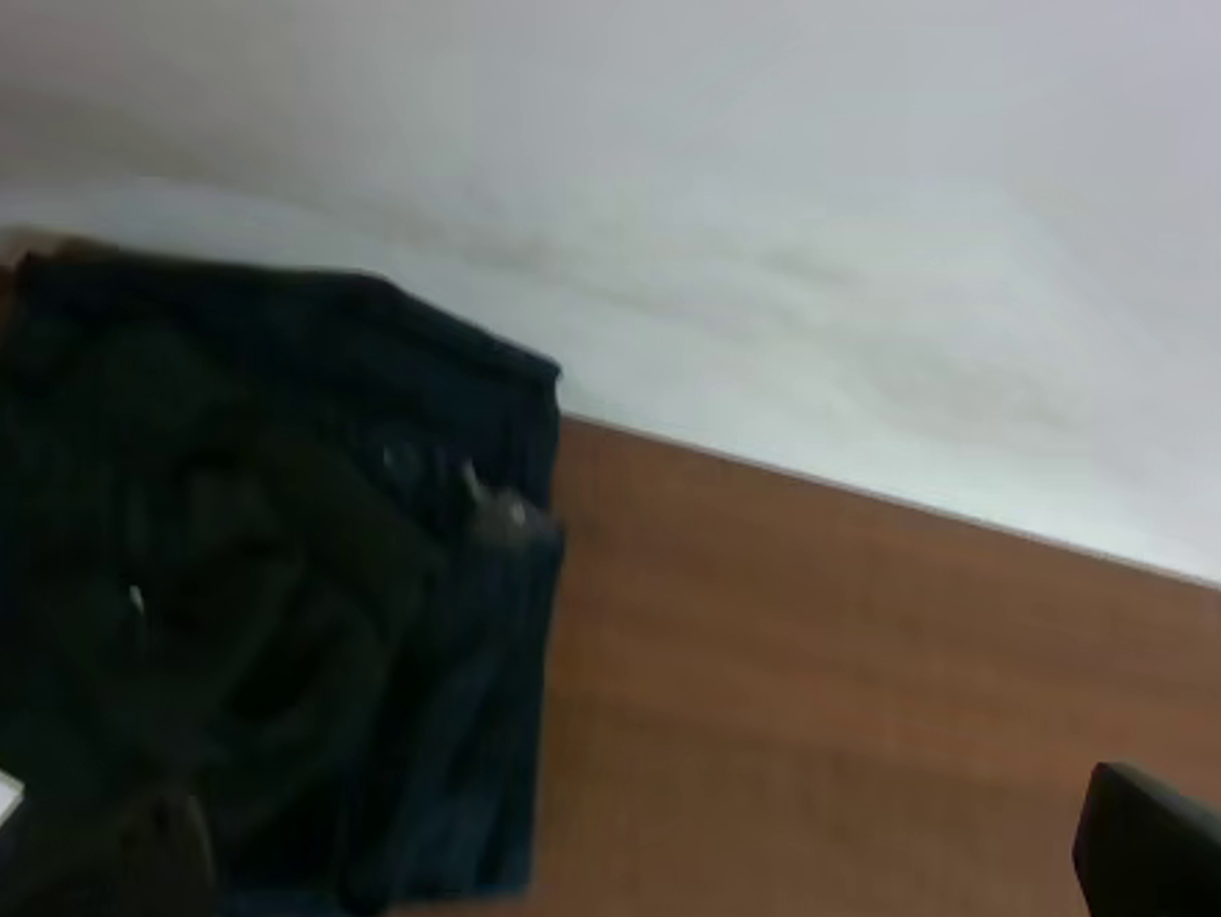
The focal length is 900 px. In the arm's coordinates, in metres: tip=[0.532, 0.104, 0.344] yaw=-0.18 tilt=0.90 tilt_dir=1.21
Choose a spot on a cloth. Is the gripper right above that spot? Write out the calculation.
Cloth: at (407, 390)
Spot straight below the gripper: (482, 878)
Gap right in the picture ≈ -0.054 m
Gap up in the picture ≈ 0.206 m
Picture right, in the arm's axes = (cos(yaw), sin(yaw)) = (cos(-0.18), sin(-0.18)) = (0.984, -0.179)
Picture up, in the arm's axes = (-sin(yaw), cos(yaw)) = (0.179, 0.984)
Move = gap right × picture right + gap up × picture up = -0.054 × (0.984, -0.179) + 0.206 × (0.179, 0.984) = (-0.016, 0.212) m
Goal = tip + move = (0.532, 0.104) + (-0.016, 0.212) = (0.516, 0.316) m
Length of the move = √((-0.016)² + 0.212²) = 0.213 m
Lined up (within 0.02 m)? 0.213 ≥ 0.02, so no
